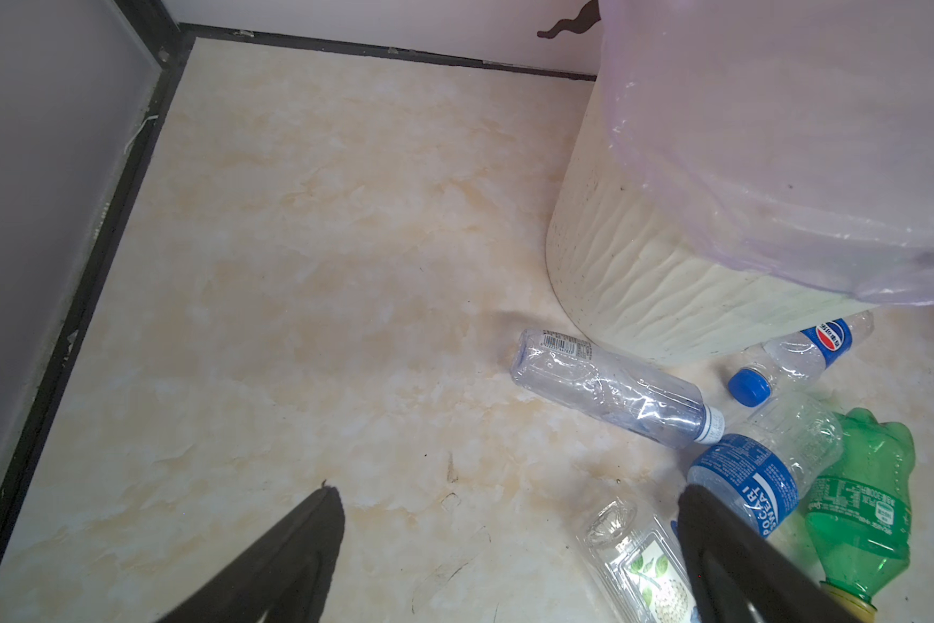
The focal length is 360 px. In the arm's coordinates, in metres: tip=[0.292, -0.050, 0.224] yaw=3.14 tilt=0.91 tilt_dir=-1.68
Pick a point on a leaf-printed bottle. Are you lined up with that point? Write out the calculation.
Leaf-printed bottle: pixel (643, 572)
Going straight down, the gripper lands at: (467, 494)
Offset right in the image ≈ 0.112 m
Offset up in the image ≈ -0.043 m
Image right, in the arm's axes = (cos(yaw), sin(yaw)) = (cos(3.14), sin(3.14)) = (-1.000, 0.002)
Image up, in the arm's axes = (-sin(yaw), cos(yaw)) = (-0.002, -1.000)
Move = offset right × image right + offset up × image up = 0.112 × (-1.000, 0.002) + (-0.043) × (-0.002, -1.000) = (-0.112, 0.043) m
New position = tip + move = (0.292, -0.050) + (-0.112, 0.043) = (0.180, -0.007) m
Length of the move = √((-0.112)² + 0.043²) = 0.120 m
Lined up (within 0.02 m)? 0.120 ≥ 0.02, so no
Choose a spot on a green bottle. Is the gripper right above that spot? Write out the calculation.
Green bottle: pixel (859, 500)
Going straight down, the gripper lands at: (467, 494)
Offset right in the image ≈ 0.310 m
Offset up in the image ≈ -0.008 m
Image right, in the arm's axes = (cos(yaw), sin(yaw)) = (cos(3.14), sin(3.14)) = (-1.000, 0.002)
Image up, in the arm's axes = (-sin(yaw), cos(yaw)) = (-0.002, -1.000)
Move = offset right × image right + offset up × image up = 0.310 × (-1.000, 0.002) + (-0.008) × (-0.002, -1.000) = (-0.310, 0.009) m
New position = tip + move = (0.292, -0.050) + (-0.310, 0.009) = (-0.018, -0.041) m
Length of the move = √((-0.310)² + 0.009²) = 0.310 m
Lined up (within 0.02 m)? 0.310 ≥ 0.02, so no
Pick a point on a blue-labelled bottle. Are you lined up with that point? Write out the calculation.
Blue-labelled bottle: pixel (748, 482)
Going straight down, the gripper lands at: (467, 494)
Offset right in the image ≈ 0.206 m
Offset up in the image ≈ 0.005 m
Image right, in the arm's axes = (cos(yaw), sin(yaw)) = (cos(3.14), sin(3.14)) = (-1.000, 0.002)
Image up, in the arm's axes = (-sin(yaw), cos(yaw)) = (-0.002, -1.000)
Move = offset right × image right + offset up × image up = 0.206 × (-1.000, 0.002) + 0.005 × (-0.002, -1.000) = (-0.206, -0.005) m
New position = tip + move = (0.292, -0.050) + (-0.206, -0.005) = (0.086, -0.055) m
Length of the move = √((-0.206)² + (-0.005)²) = 0.206 m
Lined up (within 0.02 m)? 0.206 ≥ 0.02, so no
